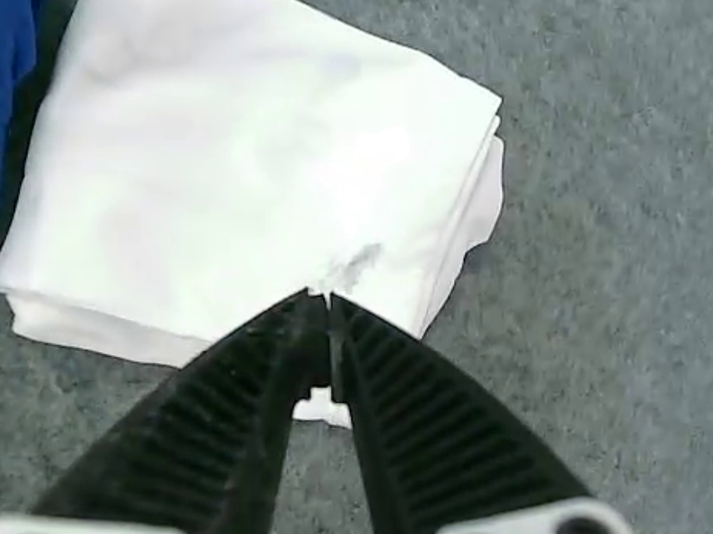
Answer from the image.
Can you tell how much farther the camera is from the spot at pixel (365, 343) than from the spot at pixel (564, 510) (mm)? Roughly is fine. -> 40 mm
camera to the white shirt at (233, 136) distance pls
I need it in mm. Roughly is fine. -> 259 mm
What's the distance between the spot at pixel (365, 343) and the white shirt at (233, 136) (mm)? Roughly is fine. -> 157 mm
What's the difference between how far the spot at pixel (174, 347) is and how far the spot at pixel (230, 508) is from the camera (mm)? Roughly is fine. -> 156 mm
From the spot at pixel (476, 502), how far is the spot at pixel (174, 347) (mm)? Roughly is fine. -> 173 mm
